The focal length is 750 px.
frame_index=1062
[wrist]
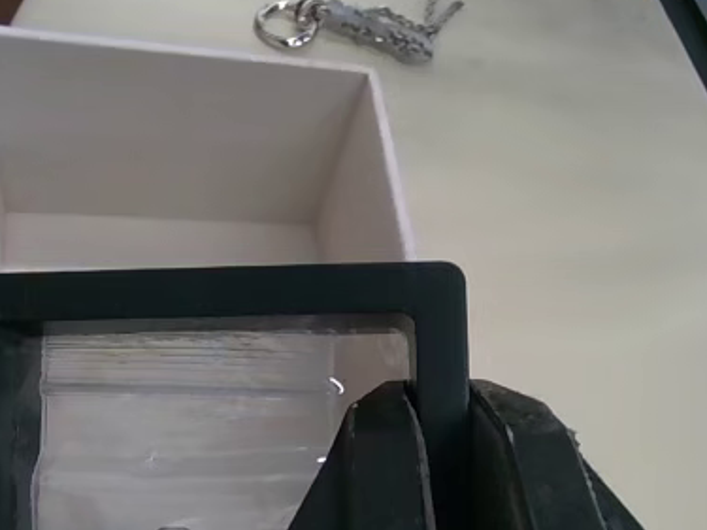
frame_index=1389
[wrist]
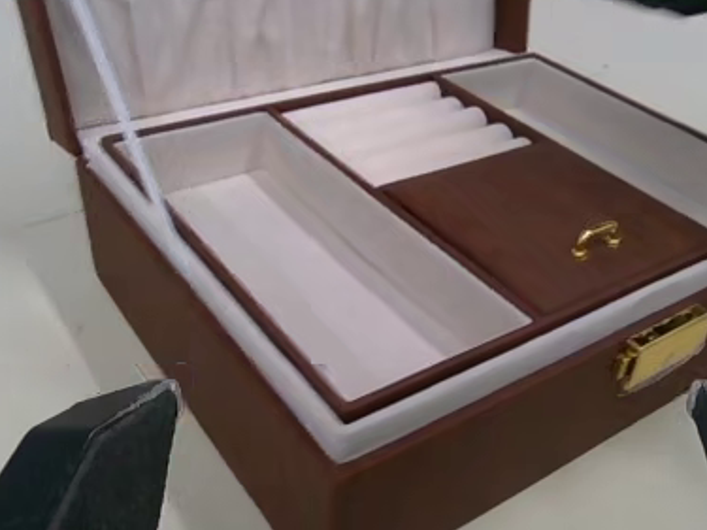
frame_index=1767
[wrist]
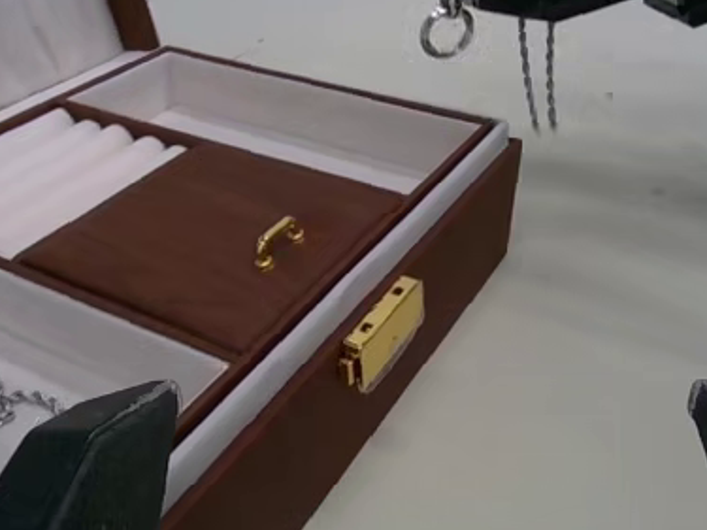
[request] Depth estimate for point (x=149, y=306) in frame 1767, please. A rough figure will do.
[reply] The distance from the camera to point (x=149, y=306) in frame 1767 is 18 centimetres.
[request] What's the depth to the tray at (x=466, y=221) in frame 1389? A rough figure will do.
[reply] In camera coordinates, the tray at (x=466, y=221) in frame 1389 has a depth of 23 centimetres.
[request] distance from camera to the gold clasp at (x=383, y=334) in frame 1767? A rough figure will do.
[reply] The depth of the gold clasp at (x=383, y=334) in frame 1767 is 19 centimetres.
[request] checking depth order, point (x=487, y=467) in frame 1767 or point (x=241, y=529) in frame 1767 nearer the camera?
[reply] Point (x=487, y=467) in frame 1767 and point (x=241, y=529) in frame 1767 differ in depth, and the closer of them is point (x=241, y=529) in frame 1767.
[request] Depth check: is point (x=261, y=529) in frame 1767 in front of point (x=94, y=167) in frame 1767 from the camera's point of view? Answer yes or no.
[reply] yes
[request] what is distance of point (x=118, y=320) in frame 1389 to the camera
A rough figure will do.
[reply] Point (x=118, y=320) in frame 1389 sits 27 centimetres from the camera.
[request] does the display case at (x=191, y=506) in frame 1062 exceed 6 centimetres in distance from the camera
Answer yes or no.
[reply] yes
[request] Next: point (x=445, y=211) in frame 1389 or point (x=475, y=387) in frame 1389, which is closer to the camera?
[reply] Looking at point (x=445, y=211) in frame 1389 and point (x=475, y=387) in frame 1389, the camera sits closer to point (x=475, y=387) in frame 1389.
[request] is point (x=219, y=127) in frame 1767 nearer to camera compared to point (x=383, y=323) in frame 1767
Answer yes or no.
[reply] no
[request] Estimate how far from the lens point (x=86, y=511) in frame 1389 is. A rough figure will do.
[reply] The distance from the camera to point (x=86, y=511) in frame 1389 is 7 centimetres.
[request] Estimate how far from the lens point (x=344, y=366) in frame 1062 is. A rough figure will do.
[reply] By my estimate, point (x=344, y=366) in frame 1062 is 10 centimetres from the camera.
